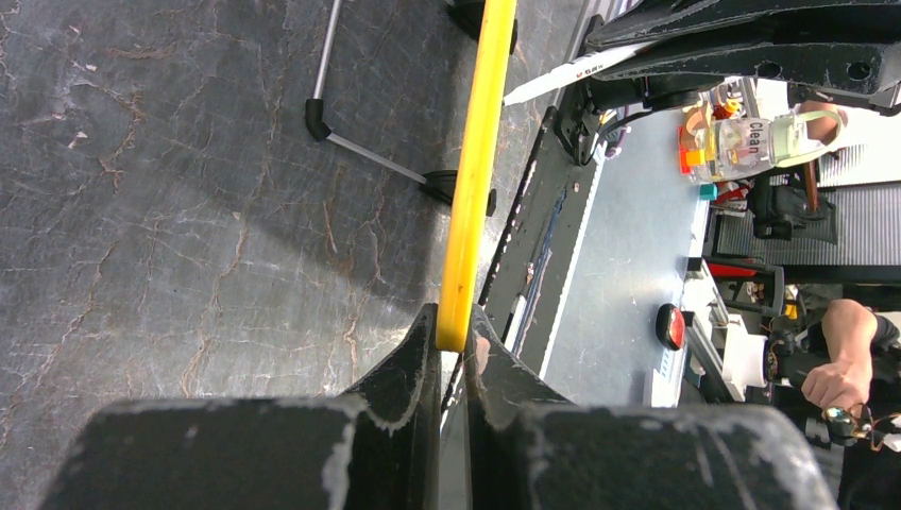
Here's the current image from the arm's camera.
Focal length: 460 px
i need the depth for the white marker at (592,63)
A. 38.9 cm B. 23.0 cm
Answer:
B
sideways offset the white marker at (592,63) vs gripper
A. left 7.1 cm B. right 7.1 cm
Answer:
B
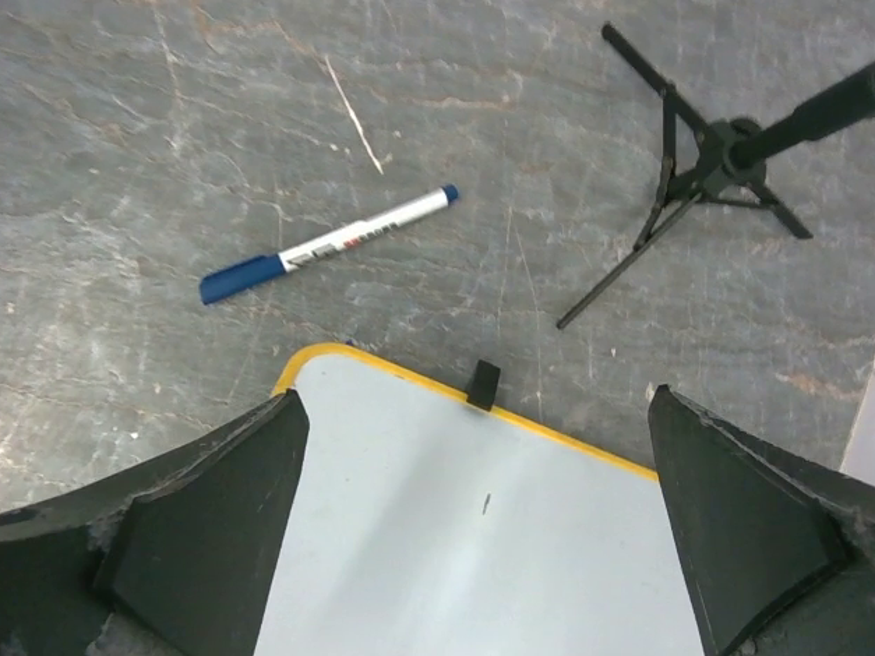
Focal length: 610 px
i need the depth for the whiteboard at (480,552)
A. 20.3 cm B. 32.6 cm
Answer:
B
